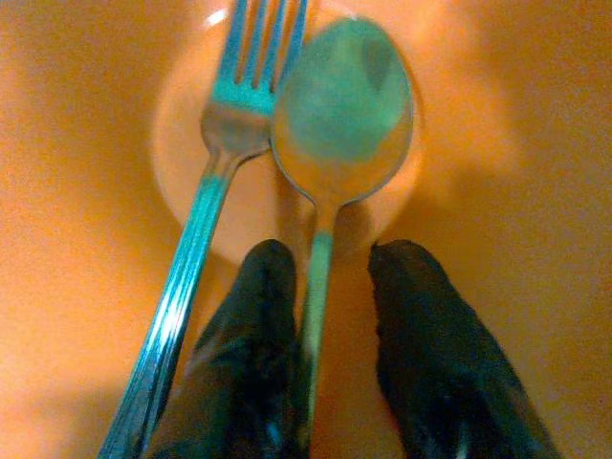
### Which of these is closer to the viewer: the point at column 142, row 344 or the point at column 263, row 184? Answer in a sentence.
It's the point at column 142, row 344.

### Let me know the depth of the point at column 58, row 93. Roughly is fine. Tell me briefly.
11 cm or so.

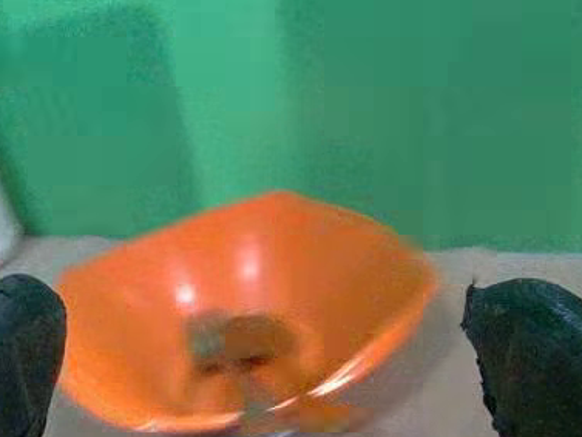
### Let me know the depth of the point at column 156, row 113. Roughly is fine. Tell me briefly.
43 cm or so.

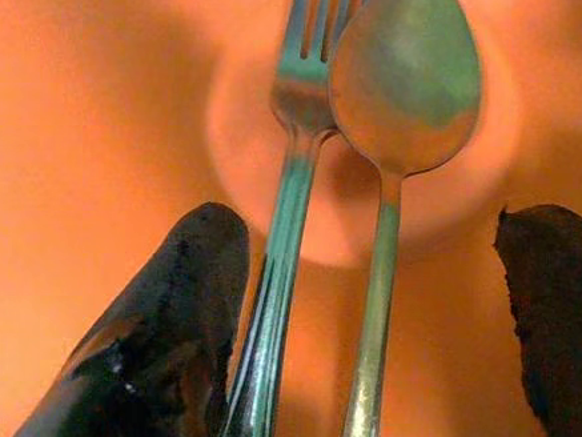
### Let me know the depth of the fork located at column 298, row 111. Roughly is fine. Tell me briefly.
13 cm or so.

